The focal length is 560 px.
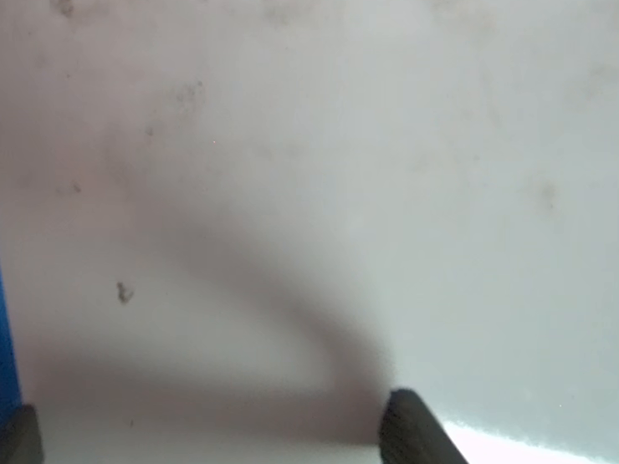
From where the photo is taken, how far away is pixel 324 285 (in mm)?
98

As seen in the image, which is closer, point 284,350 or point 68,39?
point 68,39

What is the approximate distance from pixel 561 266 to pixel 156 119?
0.067m

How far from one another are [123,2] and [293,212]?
0.136ft

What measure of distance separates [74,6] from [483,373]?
0.282 feet

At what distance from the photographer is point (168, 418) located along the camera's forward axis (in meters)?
0.104

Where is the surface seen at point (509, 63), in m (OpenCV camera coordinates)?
(0.029, -0.025, 0.091)

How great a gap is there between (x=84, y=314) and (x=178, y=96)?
0.039 meters

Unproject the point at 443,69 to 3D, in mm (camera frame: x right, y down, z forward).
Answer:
(20, -24, 90)

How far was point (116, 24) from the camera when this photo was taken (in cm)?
7.9

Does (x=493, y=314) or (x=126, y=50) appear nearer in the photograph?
(x=126, y=50)

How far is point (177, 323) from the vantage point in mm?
98

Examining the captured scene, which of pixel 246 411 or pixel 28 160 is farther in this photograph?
pixel 246 411

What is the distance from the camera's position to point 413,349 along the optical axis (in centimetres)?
10.3

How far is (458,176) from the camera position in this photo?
95mm

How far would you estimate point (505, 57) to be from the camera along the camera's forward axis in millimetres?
90

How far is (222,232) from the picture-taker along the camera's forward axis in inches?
3.67

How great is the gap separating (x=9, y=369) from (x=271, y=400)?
0.150 ft

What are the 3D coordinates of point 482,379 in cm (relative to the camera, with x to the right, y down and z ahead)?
(2.6, 2.1, 10.5)

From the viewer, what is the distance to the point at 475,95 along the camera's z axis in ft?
0.300

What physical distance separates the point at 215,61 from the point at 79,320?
0.048 m
